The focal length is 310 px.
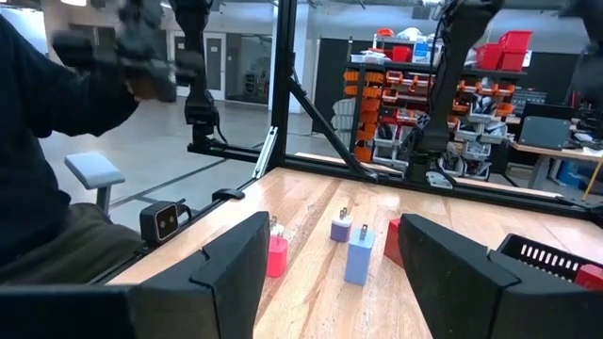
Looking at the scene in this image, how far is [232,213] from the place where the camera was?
54.3cm

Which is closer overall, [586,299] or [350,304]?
[586,299]

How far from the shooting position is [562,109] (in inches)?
65.24

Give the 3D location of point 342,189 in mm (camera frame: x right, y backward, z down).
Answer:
(93, -706, 44)

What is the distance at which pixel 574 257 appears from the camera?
0.386 m

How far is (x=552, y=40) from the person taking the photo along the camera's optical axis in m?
3.608

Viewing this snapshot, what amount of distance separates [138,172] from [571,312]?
3011 mm

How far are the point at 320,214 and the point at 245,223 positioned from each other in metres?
0.489

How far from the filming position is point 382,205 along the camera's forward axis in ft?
2.082

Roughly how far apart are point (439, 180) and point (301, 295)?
538 mm

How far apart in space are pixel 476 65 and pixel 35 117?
219.0 centimetres

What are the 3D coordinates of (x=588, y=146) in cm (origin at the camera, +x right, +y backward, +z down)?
(177.9, -188.0, -15.2)

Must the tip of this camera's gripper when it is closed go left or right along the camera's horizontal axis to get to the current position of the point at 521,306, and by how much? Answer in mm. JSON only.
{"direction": "right", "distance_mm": 28}

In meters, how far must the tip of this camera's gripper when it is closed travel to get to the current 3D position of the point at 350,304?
0.283

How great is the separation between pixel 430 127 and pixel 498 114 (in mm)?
1554

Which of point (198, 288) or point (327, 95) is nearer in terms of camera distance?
point (198, 288)

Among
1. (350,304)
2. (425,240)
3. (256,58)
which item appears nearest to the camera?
(425,240)

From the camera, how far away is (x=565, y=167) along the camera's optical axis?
2.627 m

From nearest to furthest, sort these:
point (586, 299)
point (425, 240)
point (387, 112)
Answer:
point (586, 299) < point (425, 240) < point (387, 112)

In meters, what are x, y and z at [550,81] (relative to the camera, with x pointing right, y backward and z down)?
(2.774, -3.374, -0.998)

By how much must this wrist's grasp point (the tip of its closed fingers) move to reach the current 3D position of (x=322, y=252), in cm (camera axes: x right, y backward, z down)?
(2.0, -34.1, 10.2)

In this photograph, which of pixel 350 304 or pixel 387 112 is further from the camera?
pixel 387 112

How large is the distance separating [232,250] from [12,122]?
1.702ft

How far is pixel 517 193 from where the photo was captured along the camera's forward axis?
0.735 meters

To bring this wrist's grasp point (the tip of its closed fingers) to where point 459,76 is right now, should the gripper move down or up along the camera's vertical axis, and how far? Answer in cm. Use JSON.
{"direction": "up", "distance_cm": 21.1}

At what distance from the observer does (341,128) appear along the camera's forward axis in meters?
2.583

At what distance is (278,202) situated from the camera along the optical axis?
1.988 ft
